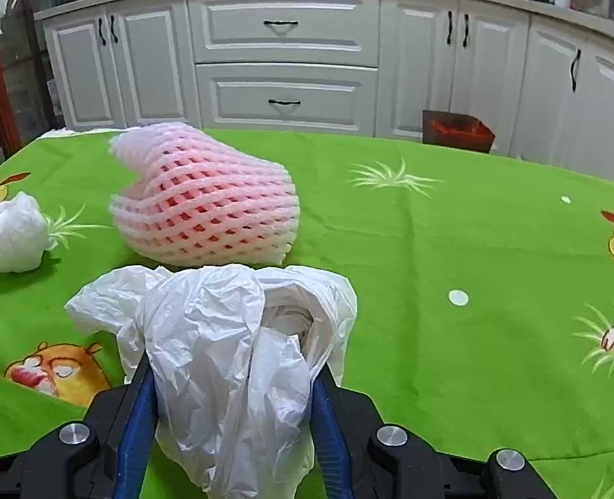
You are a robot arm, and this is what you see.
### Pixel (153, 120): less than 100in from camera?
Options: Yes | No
Yes

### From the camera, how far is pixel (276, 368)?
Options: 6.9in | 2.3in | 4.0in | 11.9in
4.0in

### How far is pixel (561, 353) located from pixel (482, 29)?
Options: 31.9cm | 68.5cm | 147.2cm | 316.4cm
147.2cm

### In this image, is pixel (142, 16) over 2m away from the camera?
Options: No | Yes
No

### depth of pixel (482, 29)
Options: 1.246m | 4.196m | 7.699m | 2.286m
1.246m

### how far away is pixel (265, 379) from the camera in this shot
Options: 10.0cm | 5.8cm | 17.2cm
10.0cm

